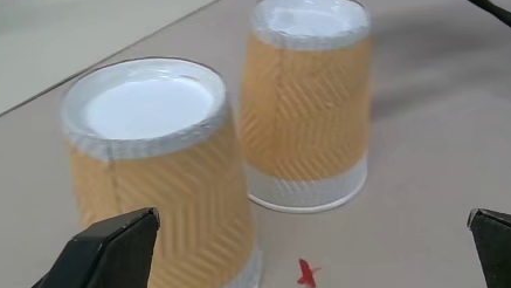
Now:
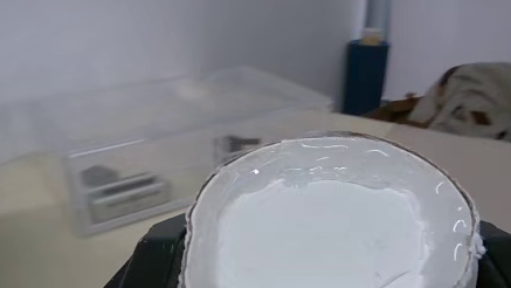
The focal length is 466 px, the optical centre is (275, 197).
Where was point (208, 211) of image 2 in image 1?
moved
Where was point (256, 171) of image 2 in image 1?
moved
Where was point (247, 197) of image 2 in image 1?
moved
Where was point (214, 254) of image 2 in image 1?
moved
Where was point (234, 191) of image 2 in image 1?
moved
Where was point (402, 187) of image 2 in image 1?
moved
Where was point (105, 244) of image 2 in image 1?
out of view
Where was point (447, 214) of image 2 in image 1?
moved
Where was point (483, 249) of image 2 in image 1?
on the gripper
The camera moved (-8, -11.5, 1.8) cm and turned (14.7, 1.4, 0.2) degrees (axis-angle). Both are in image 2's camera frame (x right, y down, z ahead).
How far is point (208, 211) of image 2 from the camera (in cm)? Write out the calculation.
Match in image 1: it moved, so can't triangulate
Estimated depth ≈ 8.0 cm
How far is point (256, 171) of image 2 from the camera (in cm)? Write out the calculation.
Match in image 1: it moved, so can't triangulate
Estimated depth ≈ 8.6 cm
